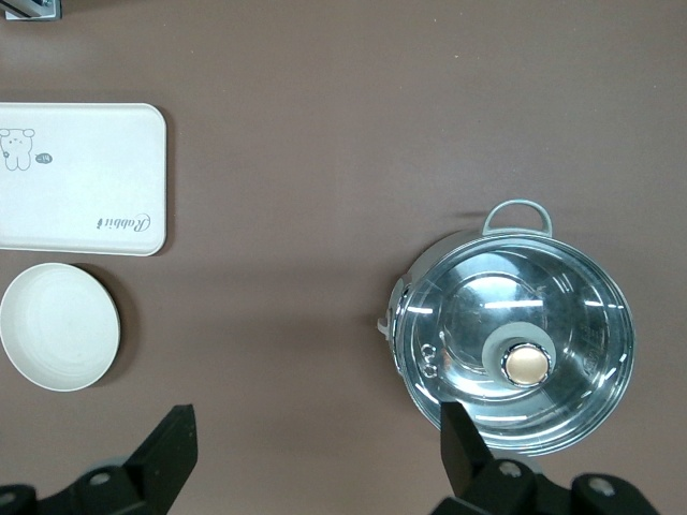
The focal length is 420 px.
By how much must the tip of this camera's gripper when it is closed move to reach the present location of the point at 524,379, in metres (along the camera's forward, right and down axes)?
(0.223, 0.178, 0.053)

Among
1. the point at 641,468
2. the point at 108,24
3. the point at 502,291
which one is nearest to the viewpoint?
the point at 502,291

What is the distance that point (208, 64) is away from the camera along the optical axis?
23.01 inches

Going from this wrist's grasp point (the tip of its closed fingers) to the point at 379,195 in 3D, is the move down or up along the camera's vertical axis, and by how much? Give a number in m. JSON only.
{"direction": "up", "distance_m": 0.147}

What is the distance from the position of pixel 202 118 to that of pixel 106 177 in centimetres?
17.2

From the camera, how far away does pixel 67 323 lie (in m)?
0.641

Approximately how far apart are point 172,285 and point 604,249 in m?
0.607

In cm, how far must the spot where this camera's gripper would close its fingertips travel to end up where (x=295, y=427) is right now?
49.3

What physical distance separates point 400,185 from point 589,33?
30.1 cm

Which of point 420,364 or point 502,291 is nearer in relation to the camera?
point 420,364

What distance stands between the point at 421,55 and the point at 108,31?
452 millimetres

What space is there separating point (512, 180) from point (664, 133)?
0.631 feet

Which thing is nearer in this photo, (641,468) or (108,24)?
(641,468)

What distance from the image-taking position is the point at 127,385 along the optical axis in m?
0.644

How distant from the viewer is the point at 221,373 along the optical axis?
0.622m

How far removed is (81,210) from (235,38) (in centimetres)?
34.5

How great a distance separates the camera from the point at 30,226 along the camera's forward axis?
0.636 meters

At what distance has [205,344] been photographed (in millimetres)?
622

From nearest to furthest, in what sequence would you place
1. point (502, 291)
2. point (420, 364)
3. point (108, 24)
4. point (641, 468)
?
1. point (420, 364)
2. point (502, 291)
3. point (641, 468)
4. point (108, 24)

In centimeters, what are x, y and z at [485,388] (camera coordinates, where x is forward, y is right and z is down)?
(53.1, 17.9, 16.6)

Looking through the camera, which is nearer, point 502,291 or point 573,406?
point 573,406

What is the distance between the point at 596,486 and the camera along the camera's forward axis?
0.094 metres

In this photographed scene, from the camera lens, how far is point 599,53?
52.1 centimetres

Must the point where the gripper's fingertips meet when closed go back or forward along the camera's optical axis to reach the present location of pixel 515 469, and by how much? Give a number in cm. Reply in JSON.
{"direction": "back", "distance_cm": 6.2}

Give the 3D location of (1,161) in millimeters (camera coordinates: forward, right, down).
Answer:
(633, -530, -150)

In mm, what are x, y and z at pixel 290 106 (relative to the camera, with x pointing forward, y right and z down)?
(575, -77, -212)

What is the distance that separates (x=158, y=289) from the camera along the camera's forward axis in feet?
2.046
